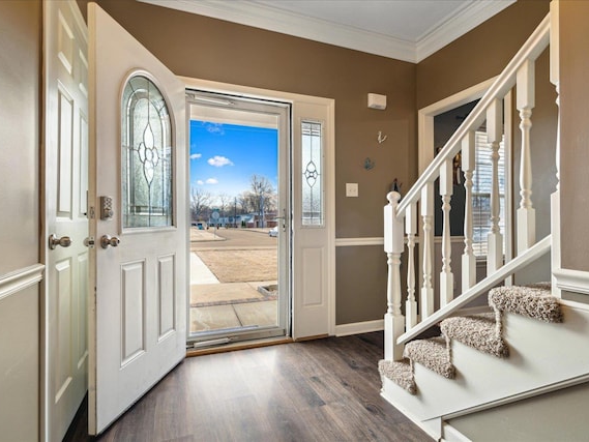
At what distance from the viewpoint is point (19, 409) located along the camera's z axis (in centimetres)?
110

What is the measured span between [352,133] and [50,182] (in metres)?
2.26

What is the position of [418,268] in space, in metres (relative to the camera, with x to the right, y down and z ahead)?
(1.15, 0.44, 3.07)

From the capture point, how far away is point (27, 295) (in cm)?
116

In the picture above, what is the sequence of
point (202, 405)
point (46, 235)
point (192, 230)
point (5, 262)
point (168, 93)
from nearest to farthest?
point (5, 262)
point (46, 235)
point (202, 405)
point (168, 93)
point (192, 230)

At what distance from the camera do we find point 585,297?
1.01 meters

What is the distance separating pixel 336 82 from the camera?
9.48ft

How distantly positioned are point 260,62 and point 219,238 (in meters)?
1.50

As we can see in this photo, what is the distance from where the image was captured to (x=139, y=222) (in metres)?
1.94

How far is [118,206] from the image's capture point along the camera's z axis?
1.71 m

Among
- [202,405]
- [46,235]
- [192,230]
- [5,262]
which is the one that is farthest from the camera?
[192,230]

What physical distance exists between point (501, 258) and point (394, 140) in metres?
1.89

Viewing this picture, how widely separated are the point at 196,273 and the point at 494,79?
286 cm

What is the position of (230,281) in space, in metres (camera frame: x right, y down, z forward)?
(-0.67, 0.62, 3.50)

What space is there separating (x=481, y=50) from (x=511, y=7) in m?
0.30

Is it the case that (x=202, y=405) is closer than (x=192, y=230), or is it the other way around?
(x=202, y=405)

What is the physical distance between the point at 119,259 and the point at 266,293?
180 centimetres

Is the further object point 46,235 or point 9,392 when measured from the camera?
point 46,235

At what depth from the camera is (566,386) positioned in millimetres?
1049

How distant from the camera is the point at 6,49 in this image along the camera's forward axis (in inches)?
40.0

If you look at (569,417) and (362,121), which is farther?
(362,121)

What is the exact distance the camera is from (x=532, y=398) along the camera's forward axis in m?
1.17

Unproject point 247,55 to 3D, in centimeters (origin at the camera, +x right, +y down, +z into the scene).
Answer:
(-36, -129, 261)
